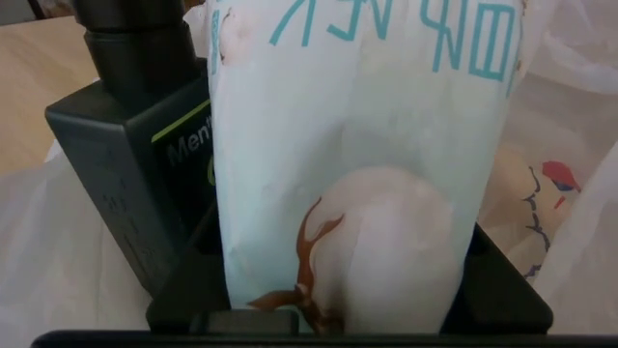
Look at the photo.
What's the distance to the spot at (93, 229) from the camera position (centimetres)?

16.8

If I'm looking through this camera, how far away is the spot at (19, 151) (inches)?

8.7

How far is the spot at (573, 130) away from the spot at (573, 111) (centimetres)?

3.2

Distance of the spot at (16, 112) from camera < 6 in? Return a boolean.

False

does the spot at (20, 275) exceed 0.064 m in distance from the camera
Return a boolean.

True

